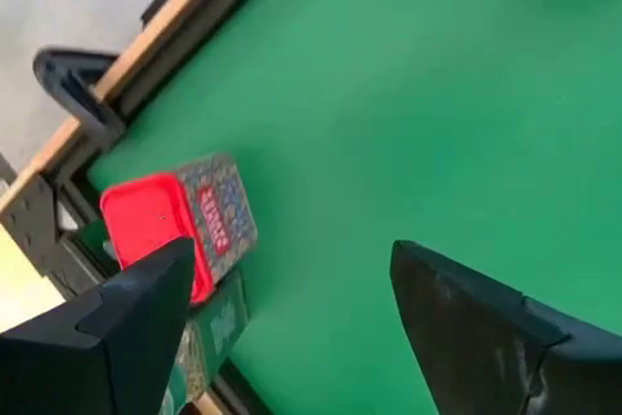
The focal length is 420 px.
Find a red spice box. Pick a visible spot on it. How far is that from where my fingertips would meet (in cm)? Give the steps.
Where the fingertips would meet: pixel (289, 261), depth ≈ 11.0 cm
Red spice box: pixel (186, 201), depth ≈ 21.9 cm
Forward = object depth − fingertip depth = 21.9 − 11.0 = 10.9 cm
Right of the fingertips ≈ -4.4 cm
Down from the fingertips ≈ -1.2 cm
Total distance = √(forward² + right² + down²) = √(10.9² + (-4.4)² + (-1.2)²) = 11.8 cm
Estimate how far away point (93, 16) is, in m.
1.16
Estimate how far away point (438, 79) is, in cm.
23.7
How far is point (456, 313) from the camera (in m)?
0.07
